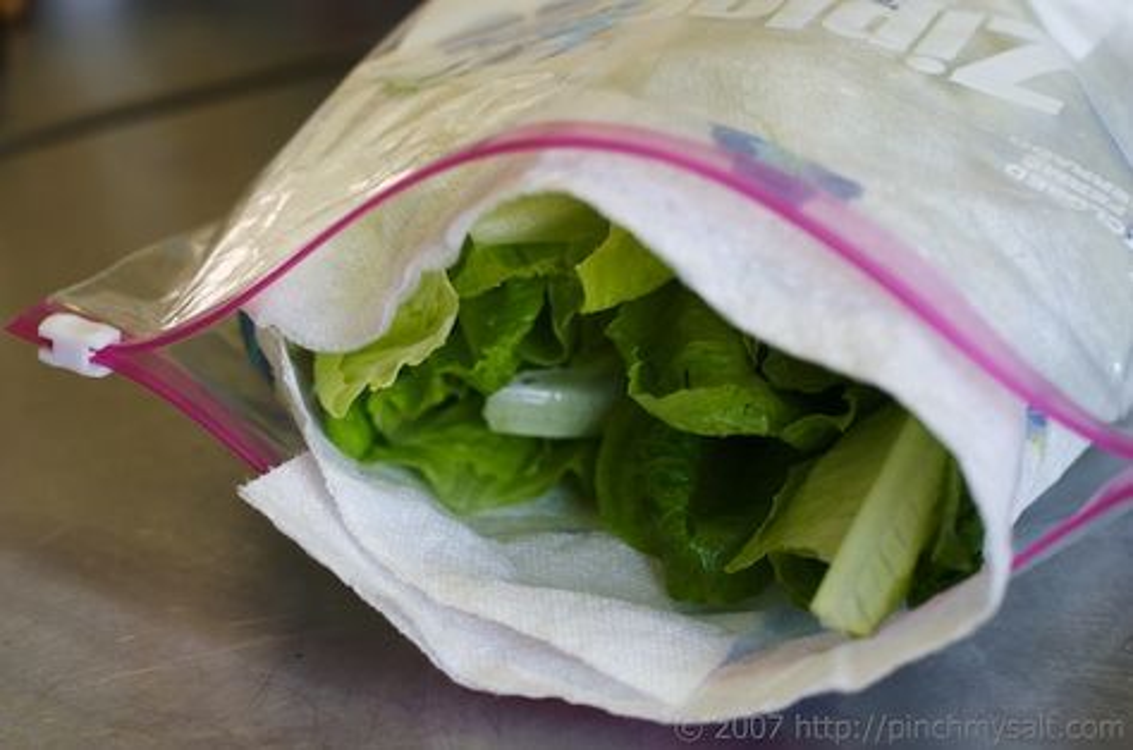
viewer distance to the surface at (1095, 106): 21.2 inches.
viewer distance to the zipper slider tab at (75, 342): 20.9 inches.
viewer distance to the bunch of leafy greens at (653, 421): 21.4 inches.
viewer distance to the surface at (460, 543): 21.2 inches.
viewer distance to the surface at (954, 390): 17.5 inches.
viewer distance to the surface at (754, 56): 20.0 inches.
